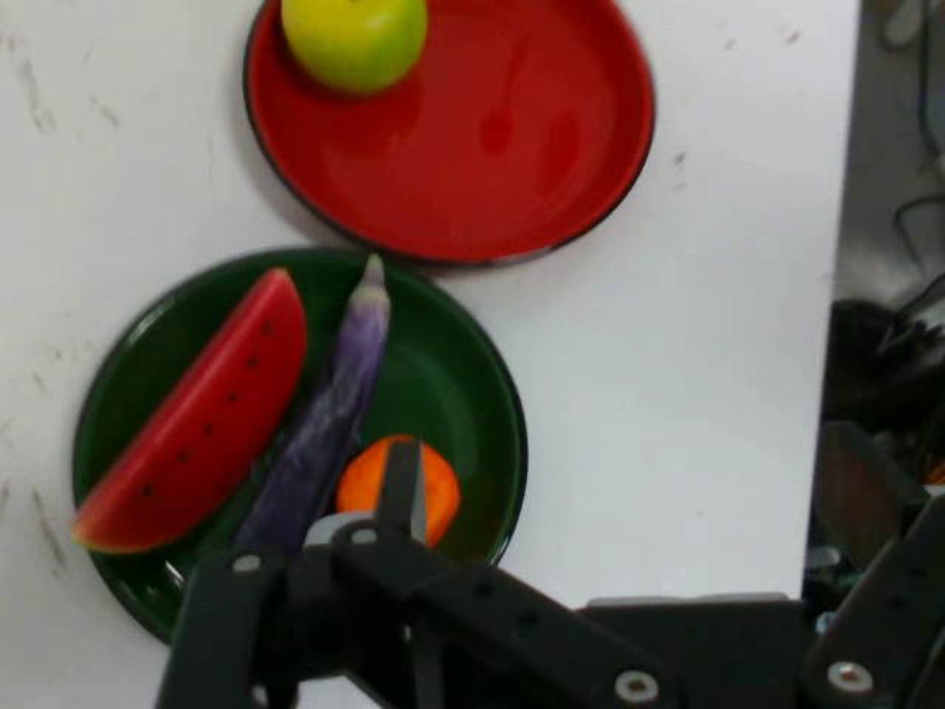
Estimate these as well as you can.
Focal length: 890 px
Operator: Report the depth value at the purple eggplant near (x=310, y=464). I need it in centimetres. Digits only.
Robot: 44.0
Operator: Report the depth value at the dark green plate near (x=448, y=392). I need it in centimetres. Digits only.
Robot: 49.1
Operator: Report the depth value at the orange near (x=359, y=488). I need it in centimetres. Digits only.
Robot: 43.2
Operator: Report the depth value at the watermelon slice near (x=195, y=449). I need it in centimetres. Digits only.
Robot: 42.0
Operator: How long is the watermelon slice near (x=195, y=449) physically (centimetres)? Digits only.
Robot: 14.2
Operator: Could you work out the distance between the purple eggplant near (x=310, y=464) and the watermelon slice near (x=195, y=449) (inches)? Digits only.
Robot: 2.2
